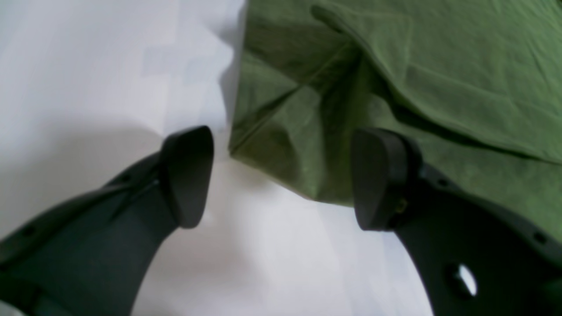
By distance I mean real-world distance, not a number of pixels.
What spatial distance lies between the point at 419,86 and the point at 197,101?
16.5 cm

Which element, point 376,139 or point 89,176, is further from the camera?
point 89,176

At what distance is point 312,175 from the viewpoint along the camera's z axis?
14.8 centimetres

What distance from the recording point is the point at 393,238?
14.1 cm

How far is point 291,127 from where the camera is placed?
0.156 m

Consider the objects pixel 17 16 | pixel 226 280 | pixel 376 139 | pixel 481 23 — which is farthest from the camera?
pixel 481 23

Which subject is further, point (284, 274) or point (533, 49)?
point (533, 49)

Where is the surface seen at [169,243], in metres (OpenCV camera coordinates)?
(-0.063, 0.045, 0.130)

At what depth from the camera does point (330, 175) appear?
149 millimetres

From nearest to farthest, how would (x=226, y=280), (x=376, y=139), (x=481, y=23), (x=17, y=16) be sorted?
(x=376, y=139), (x=226, y=280), (x=17, y=16), (x=481, y=23)

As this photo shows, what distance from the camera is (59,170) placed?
0.137 metres

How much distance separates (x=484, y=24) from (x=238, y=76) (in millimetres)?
231

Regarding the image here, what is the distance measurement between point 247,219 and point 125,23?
168 millimetres

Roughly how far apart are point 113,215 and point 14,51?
19.2cm

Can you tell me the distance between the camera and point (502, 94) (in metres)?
0.194

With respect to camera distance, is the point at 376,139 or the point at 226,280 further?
the point at 226,280

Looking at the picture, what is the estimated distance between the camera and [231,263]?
12.9 cm

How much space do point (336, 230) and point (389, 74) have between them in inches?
3.78

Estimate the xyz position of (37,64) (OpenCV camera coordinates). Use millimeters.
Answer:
(-167, -65, 157)

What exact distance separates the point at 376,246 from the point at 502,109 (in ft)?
0.526

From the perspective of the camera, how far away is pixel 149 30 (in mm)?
172

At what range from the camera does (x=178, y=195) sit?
82 mm

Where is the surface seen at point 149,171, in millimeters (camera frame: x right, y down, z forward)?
(-43, 4, 75)
